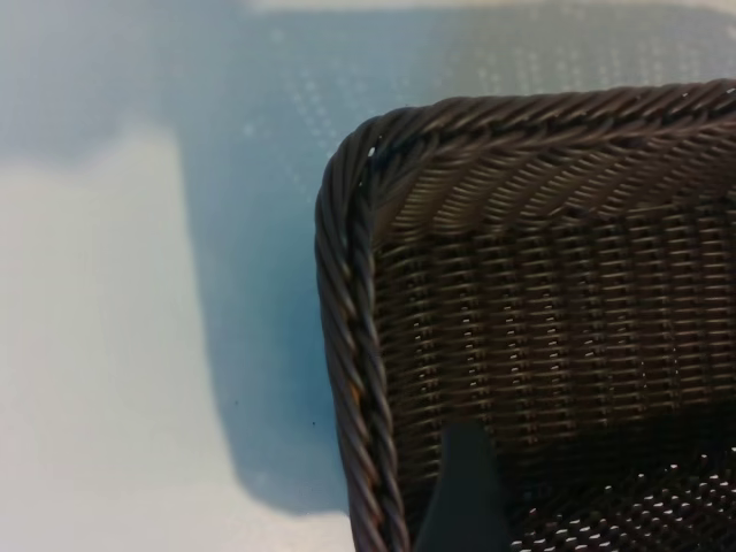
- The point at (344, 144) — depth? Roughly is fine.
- I'd say 17 cm.
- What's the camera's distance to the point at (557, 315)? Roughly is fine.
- The point at (557, 315) sits about 26 cm away.
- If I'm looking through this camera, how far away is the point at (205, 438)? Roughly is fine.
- Estimated at 21 cm.
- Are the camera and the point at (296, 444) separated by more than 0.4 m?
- No
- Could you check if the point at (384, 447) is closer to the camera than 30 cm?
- Yes
